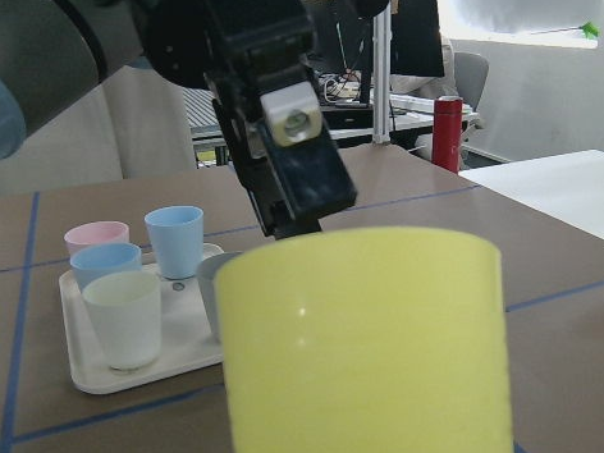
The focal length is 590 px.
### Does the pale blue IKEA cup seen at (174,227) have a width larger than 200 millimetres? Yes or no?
No

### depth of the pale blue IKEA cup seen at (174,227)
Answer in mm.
769 millimetres

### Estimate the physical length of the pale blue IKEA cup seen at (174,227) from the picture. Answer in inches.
4.0 inches

